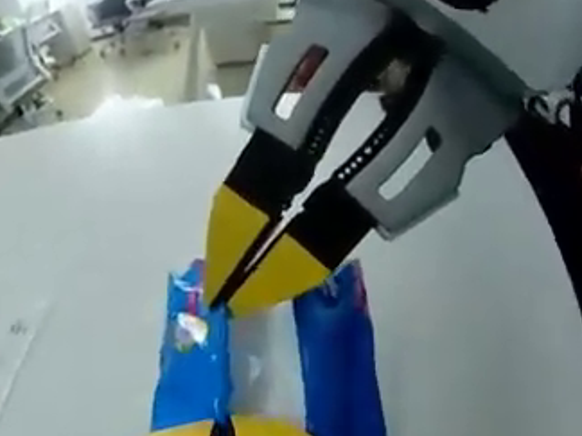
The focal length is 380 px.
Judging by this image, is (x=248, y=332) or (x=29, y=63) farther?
(x=29, y=63)

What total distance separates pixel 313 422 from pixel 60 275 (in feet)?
1.249

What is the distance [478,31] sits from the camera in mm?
76

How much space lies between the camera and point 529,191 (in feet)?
1.401

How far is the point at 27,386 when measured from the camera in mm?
275

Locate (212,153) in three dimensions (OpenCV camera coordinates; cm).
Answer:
(-10.8, -9.3, 52.5)

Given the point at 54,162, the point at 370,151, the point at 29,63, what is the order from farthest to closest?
the point at 29,63
the point at 54,162
the point at 370,151

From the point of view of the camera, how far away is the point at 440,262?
0.359m

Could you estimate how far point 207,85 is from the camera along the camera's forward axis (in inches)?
103.31

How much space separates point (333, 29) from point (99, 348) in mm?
333

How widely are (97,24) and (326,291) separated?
452.5 centimetres

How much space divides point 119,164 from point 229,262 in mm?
481

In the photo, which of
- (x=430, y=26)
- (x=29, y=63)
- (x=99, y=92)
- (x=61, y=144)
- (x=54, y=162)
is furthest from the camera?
(x=99, y=92)

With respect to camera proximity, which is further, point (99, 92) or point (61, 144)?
point (99, 92)

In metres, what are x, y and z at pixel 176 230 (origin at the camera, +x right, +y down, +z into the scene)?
(-0.129, 0.013, 0.418)

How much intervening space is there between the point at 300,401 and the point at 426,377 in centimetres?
20.0

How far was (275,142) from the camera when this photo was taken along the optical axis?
0.119 metres

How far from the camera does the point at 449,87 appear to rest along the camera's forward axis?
0.101 m

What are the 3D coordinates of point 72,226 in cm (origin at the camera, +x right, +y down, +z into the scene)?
(-28.3, 0.8, 43.8)

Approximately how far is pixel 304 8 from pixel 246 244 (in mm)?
79

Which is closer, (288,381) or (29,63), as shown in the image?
(288,381)

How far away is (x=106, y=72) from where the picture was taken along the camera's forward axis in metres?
3.262

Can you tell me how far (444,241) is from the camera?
14.94 inches
